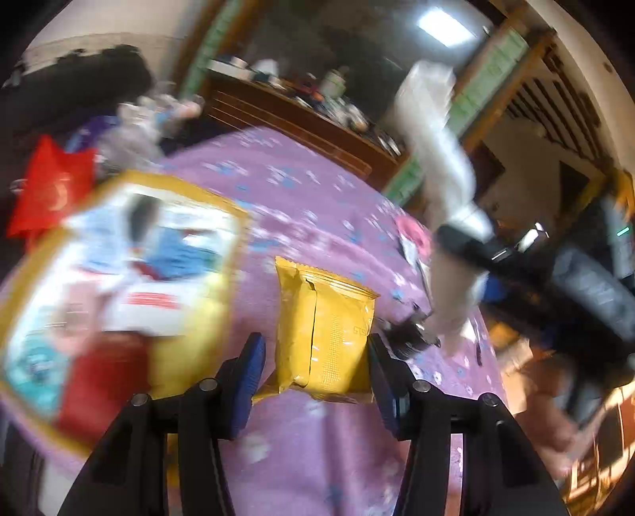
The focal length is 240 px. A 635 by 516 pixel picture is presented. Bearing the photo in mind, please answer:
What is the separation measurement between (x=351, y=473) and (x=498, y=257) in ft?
0.758

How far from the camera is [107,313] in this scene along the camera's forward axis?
14.0 centimetres

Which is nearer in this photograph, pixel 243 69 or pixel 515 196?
pixel 243 69

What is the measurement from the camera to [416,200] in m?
1.404

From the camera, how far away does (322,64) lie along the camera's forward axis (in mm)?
1015

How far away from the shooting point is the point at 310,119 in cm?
107.4

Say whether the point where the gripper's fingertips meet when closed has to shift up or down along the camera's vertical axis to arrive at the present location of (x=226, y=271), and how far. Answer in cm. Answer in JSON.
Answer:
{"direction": "up", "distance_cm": 3.7}

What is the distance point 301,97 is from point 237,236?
120.4 cm

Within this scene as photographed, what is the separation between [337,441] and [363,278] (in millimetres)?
268

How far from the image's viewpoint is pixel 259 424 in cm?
18.2

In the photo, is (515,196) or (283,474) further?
(515,196)

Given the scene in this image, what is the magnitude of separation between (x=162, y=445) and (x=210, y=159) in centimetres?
46.7

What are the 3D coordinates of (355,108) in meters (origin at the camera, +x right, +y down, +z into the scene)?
(0.219, -0.875, 1.069)

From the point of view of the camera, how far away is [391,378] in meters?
0.082

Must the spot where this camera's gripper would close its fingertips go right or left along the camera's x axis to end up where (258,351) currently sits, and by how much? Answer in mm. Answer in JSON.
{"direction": "left", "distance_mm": 24}

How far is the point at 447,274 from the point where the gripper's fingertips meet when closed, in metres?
0.096

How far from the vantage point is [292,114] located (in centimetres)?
106.3

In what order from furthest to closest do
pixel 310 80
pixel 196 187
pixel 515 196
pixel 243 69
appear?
pixel 515 196
pixel 310 80
pixel 243 69
pixel 196 187

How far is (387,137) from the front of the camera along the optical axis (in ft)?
3.907

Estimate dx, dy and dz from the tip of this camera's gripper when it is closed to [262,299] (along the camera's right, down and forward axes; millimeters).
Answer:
(-60, -4, 147)

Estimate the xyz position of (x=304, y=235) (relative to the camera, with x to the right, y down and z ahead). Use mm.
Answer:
(-14, -60, 375)

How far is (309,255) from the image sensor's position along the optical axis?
37.3 cm

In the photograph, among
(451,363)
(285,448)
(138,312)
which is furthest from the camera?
(451,363)

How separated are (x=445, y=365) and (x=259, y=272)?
1.180ft

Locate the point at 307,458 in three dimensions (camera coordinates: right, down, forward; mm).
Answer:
(-6, 170, 178)

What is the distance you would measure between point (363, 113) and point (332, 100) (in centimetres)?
20.5

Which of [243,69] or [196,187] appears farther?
[243,69]
